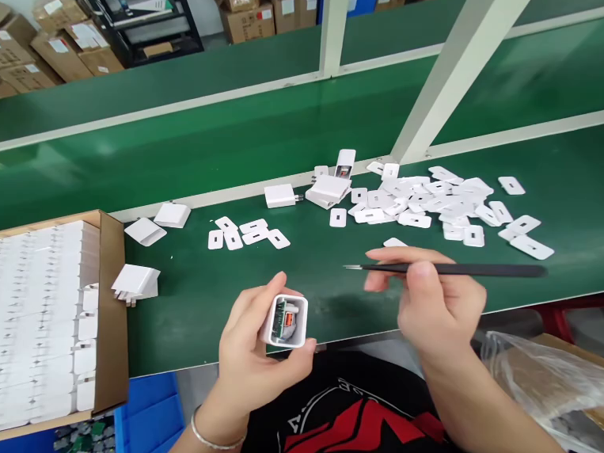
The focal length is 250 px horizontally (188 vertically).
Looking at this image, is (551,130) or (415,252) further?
(551,130)

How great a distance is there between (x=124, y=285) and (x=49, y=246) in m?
0.177

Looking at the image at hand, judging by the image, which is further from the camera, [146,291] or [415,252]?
[146,291]

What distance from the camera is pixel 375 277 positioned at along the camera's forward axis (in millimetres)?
222

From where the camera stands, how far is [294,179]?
1.641 ft

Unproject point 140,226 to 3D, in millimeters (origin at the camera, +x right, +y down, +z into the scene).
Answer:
(-291, -2, 419)

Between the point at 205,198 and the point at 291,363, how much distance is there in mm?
413

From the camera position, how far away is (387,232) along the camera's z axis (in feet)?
1.440

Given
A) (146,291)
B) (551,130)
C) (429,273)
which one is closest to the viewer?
(429,273)

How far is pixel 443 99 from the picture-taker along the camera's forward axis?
0.398m

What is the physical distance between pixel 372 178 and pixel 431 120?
0.131 metres

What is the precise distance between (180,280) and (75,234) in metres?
0.214

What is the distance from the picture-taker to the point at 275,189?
46.3 centimetres

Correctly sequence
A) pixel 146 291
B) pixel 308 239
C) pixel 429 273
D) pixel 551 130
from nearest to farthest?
pixel 429 273 → pixel 146 291 → pixel 308 239 → pixel 551 130

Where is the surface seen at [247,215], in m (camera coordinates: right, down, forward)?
(-0.103, -0.026, 0.461)

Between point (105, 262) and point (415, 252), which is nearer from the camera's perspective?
point (415, 252)

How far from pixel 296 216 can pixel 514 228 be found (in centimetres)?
33.5

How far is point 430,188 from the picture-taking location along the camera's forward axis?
48.4 cm

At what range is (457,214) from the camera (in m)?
0.443

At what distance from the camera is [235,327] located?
7.65 inches

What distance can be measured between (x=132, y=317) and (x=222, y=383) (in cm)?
25.3

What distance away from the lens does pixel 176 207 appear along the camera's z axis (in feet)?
1.458

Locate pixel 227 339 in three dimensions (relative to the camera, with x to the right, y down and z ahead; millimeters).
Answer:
(-62, 125, 192)
